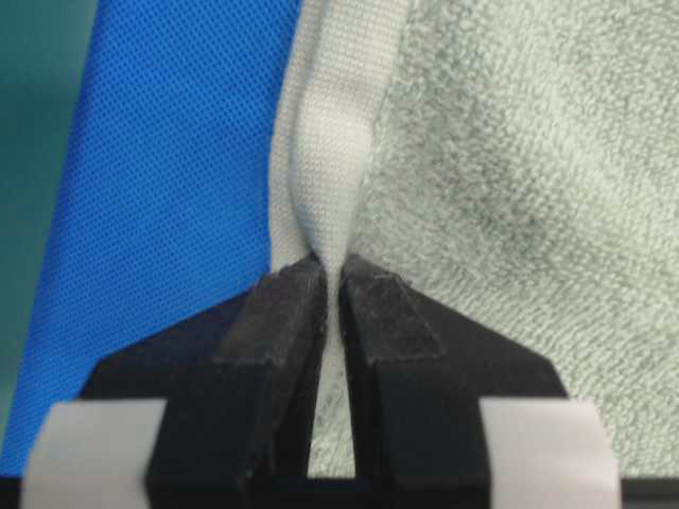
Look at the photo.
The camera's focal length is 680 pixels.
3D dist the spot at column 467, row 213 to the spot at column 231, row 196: 5.0 centimeters.
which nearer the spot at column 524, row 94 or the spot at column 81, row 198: The spot at column 524, row 94.
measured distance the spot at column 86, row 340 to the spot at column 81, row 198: 3.6 centimeters.
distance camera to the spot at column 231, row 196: 14.6 centimeters.
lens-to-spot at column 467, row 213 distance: 13.8 centimeters.
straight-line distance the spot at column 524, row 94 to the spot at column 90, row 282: 10.5 centimeters.
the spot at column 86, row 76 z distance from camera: 14.3 centimeters.
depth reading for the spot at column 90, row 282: 15.8 centimeters.
